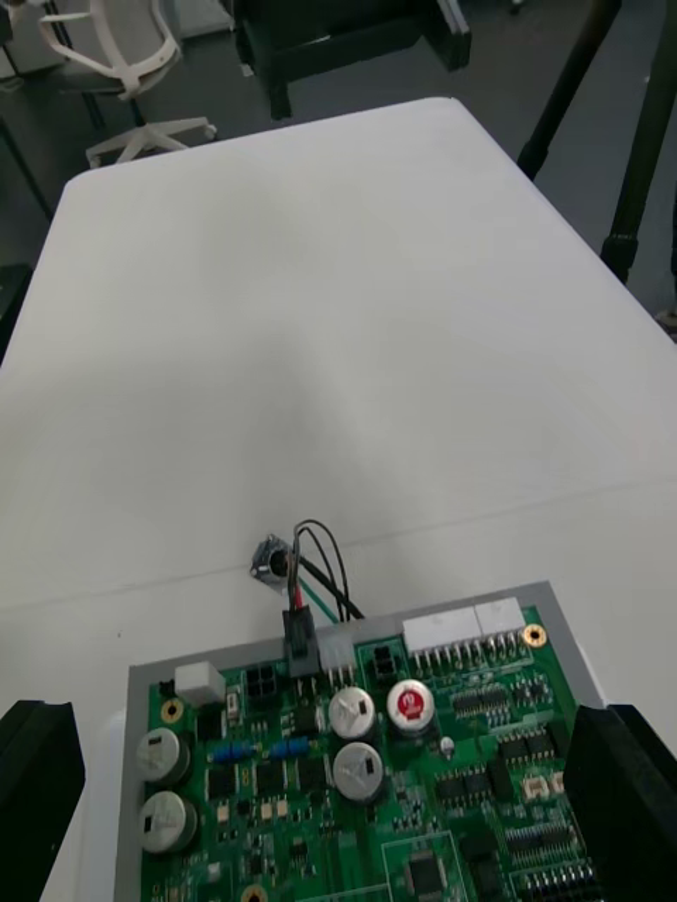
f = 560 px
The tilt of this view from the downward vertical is 40°.
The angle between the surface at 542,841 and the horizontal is 2°.
